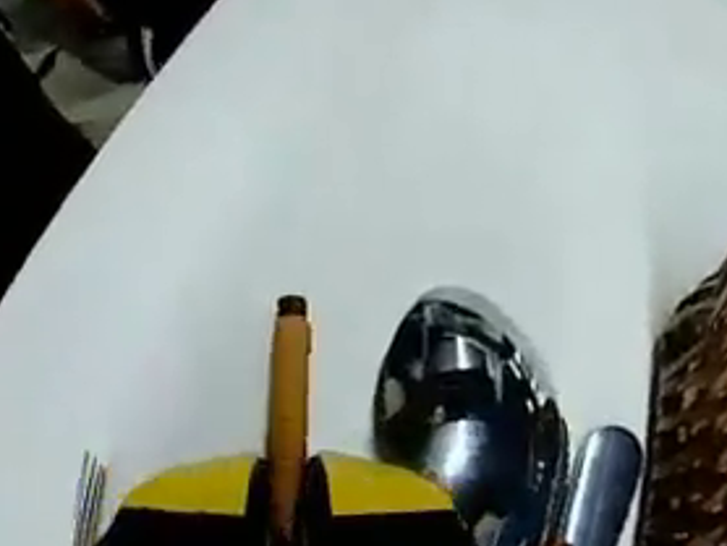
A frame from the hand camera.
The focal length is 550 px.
Say which is nearer to the lens: point (x=424, y=11) or the orange-handled utensil at pixel (x=288, y=385).
Answer:
orange-handled utensil at pixel (x=288, y=385)
what depth is point (x=574, y=9) at
I need it in cm. Just the number.
Answer:
24.8
Which sits closer to the camera, the white table at pixel (x=458, y=97) or the spoon at pixel (x=472, y=393), in this frame?
Answer:
spoon
Between point (x=390, y=411) and point (x=628, y=48), which is at greater depth?
Answer:
point (x=628, y=48)
I need to know which of point (x=440, y=466) and point (x=419, y=215) is farther from the camera.
Answer:
point (x=419, y=215)
